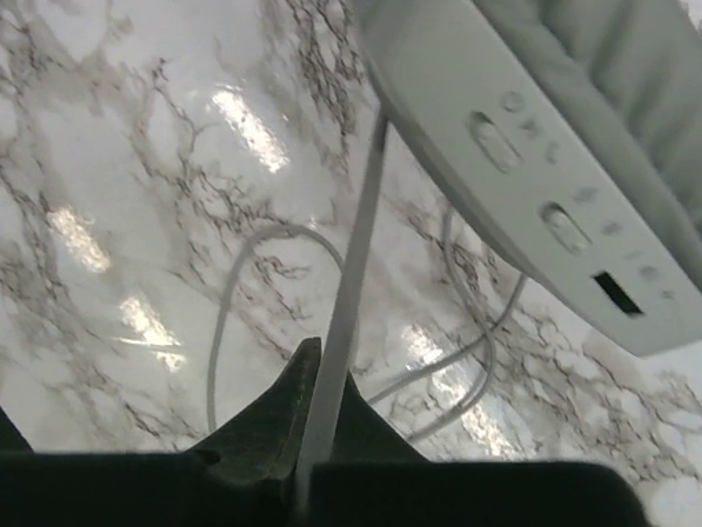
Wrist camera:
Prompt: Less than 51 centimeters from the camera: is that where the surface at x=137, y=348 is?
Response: Yes.

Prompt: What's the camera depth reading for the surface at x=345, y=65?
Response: 37.1 centimeters.

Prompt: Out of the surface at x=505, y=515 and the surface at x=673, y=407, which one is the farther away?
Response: The surface at x=673, y=407.

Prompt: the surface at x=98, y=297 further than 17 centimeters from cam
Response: Yes.

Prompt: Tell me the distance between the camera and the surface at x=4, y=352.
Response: 34.9 centimeters.

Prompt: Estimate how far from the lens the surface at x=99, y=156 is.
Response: 35.7 centimeters.

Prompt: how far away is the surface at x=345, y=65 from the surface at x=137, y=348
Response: 23.7 centimeters.

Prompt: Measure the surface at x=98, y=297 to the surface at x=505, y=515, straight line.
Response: 36.8 centimeters.

